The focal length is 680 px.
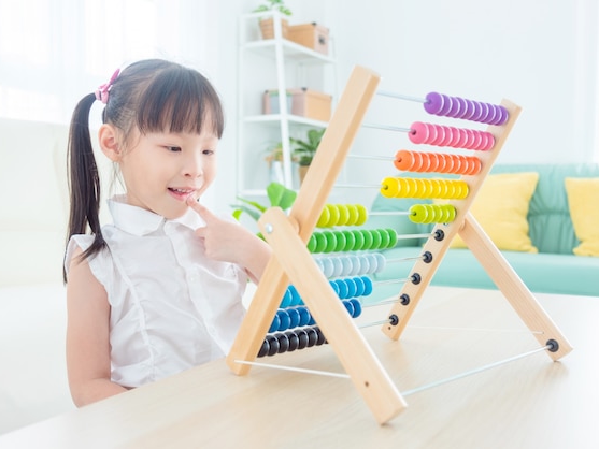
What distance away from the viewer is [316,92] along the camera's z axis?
16.6ft

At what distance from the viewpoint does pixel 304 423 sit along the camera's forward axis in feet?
2.33

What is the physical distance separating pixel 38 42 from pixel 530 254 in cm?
274

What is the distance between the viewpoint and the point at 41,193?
223 cm

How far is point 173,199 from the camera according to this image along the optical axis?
1124mm

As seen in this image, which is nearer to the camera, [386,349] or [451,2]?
[386,349]

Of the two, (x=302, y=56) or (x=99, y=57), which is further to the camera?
(x=302, y=56)

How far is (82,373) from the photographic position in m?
0.99

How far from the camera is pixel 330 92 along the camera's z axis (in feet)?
18.2

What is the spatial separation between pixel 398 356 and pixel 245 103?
411 centimetres

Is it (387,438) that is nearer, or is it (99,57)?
(387,438)

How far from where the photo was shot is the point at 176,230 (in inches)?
45.3

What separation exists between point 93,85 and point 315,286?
3235mm

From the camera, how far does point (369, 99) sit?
2.34 ft

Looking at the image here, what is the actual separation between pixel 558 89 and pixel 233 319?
411 centimetres

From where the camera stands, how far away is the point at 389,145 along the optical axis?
5292 millimetres

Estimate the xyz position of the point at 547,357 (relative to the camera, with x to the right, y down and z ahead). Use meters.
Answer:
(0.38, 0.20, 1.05)

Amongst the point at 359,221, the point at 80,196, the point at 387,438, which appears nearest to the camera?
the point at 387,438

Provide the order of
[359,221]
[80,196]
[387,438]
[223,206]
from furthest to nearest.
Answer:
[223,206]
[80,196]
[359,221]
[387,438]

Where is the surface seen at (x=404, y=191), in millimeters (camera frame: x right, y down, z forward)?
(160, -50, 1036)

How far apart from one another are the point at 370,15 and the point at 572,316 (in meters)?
4.35

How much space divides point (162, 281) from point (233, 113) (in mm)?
3886

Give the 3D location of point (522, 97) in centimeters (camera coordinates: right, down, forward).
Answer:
(156, -90, 480)
